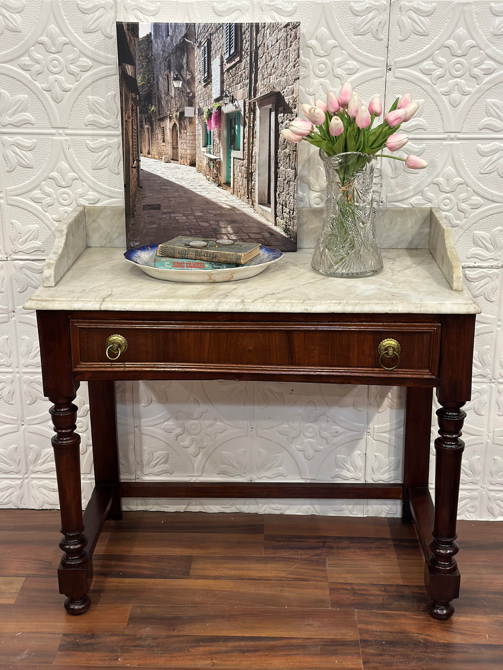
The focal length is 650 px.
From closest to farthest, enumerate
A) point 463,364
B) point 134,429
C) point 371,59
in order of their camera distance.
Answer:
point 463,364, point 371,59, point 134,429

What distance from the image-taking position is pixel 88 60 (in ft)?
5.99

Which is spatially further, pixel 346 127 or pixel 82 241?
pixel 82 241

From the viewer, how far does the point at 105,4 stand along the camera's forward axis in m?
1.78

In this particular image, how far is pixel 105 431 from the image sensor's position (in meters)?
2.12

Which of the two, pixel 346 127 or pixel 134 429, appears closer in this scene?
pixel 346 127

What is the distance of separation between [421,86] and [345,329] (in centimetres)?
79

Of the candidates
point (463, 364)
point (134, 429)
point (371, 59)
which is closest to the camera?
point (463, 364)

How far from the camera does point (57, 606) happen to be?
5.97 feet

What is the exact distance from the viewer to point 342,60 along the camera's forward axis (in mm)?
1812

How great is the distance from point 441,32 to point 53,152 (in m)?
1.14

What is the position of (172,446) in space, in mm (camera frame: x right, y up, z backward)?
(-265, -376, -2189)

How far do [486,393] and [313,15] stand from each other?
1.24m

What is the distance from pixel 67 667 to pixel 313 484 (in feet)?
3.02

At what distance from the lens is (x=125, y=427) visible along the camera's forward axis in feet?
7.13

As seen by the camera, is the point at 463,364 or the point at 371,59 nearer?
the point at 463,364

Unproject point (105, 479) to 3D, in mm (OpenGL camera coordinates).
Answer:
(-485, -478, -2160)

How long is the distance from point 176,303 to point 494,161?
1039 millimetres

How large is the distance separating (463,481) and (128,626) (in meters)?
1.16

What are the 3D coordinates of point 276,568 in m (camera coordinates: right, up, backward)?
(0.08, -0.70, -1.96)

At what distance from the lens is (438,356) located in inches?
60.4

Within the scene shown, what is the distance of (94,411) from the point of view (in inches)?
82.4

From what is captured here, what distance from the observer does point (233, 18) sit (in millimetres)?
1799
